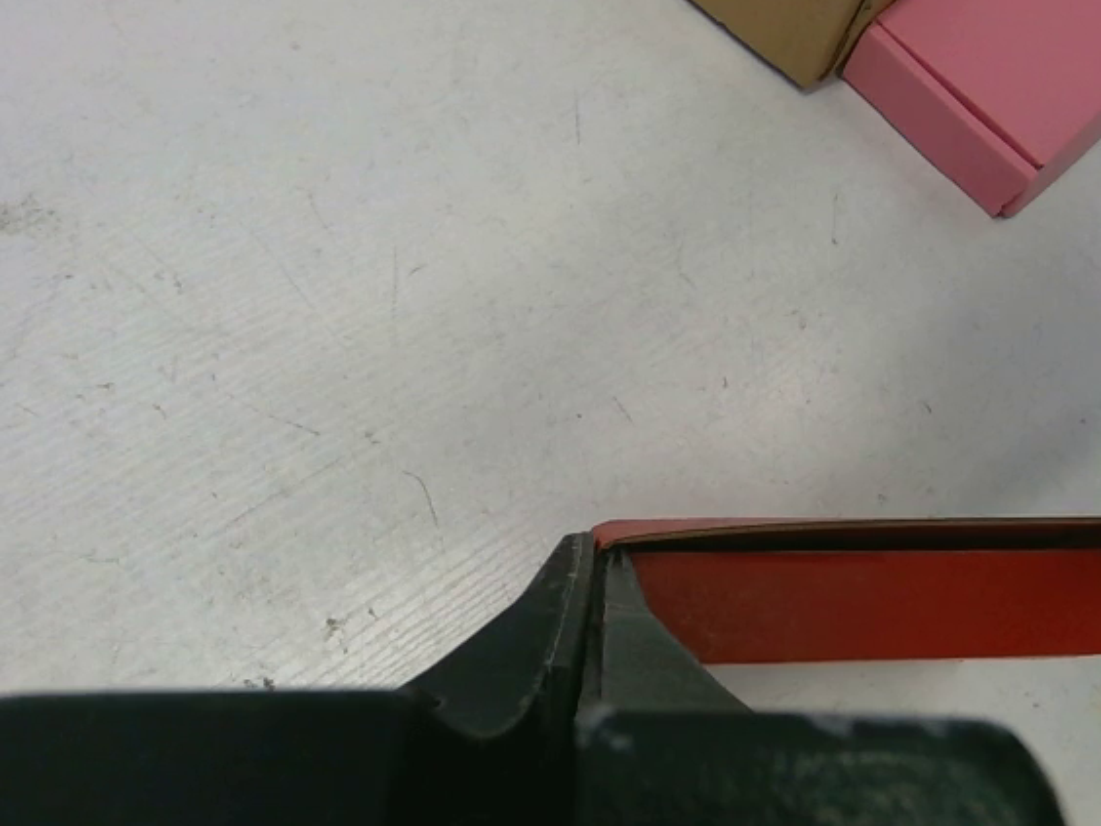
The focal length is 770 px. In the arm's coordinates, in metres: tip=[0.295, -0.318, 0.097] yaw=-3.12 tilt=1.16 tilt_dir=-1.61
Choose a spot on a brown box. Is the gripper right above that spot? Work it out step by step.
Brown box: at (805, 34)
Going straight down, the gripper lands at: (568, 605)
Gap right in the picture ≈ 0.076 m
Gap up in the picture ≈ 0.201 m
Picture right, in the arm's axes = (cos(yaw), sin(yaw)) = (cos(-3.12), sin(-3.12)) = (-1.000, -0.022)
Picture up, in the arm's axes = (-sin(yaw), cos(yaw)) = (0.022, -1.000)
Move = gap right * picture right + gap up * picture up = 0.076 * (-1.000, -0.022) + 0.201 * (0.022, -1.000) = (-0.072, -0.203) m
Target = tip + move = (0.295, -0.318) + (-0.072, -0.203) = (0.223, -0.521) m
Length of the move = sqrt((-0.072)^2 + (-0.203)^2) = 0.215 m
Lined up (within 0.02 m)? 0.215 >= 0.02, so no
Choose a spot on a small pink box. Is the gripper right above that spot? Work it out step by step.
Small pink box: at (1004, 86)
Going straight down, the gripper lands at: (568, 605)
Gap right in the picture ≈ 0.147 m
Gap up in the picture ≈ 0.183 m
Picture right, in the arm's axes = (cos(yaw), sin(yaw)) = (cos(-3.12), sin(-3.12)) = (-1.000, -0.022)
Picture up, in the arm's axes = (-sin(yaw), cos(yaw)) = (0.022, -1.000)
Move = gap right * picture right + gap up * picture up = 0.147 * (-1.000, -0.022) + 0.183 * (0.022, -1.000) = (-0.143, -0.186) m
Target = tip + move = (0.295, -0.318) + (-0.143, -0.186) = (0.152, -0.504) m
Length of the move = sqrt((-0.143)^2 + (-0.186)^2) = 0.235 m
Lined up (within 0.02 m)? 0.235 >= 0.02, so no
